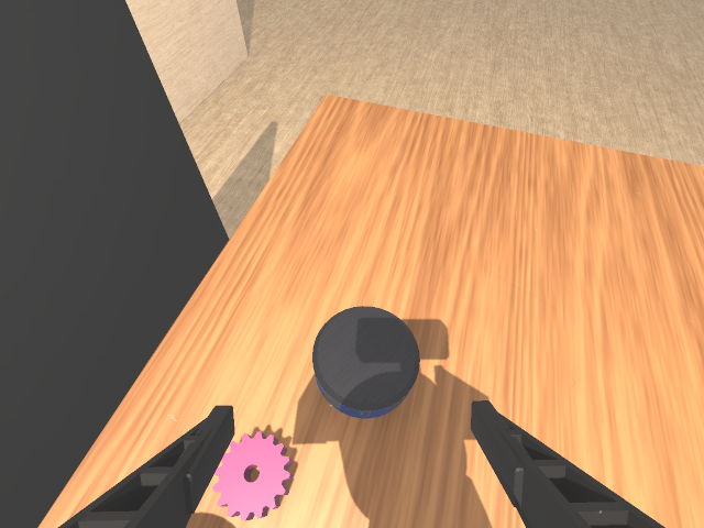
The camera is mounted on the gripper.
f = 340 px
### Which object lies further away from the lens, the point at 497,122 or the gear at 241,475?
the point at 497,122

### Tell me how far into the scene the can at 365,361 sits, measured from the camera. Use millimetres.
roughly 265 millimetres

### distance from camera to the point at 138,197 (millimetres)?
roughly 657 millimetres

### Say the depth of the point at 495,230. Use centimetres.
roughly 39.0 centimetres

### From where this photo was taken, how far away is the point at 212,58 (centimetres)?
roughly 196.6 centimetres

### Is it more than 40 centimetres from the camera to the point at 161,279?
yep

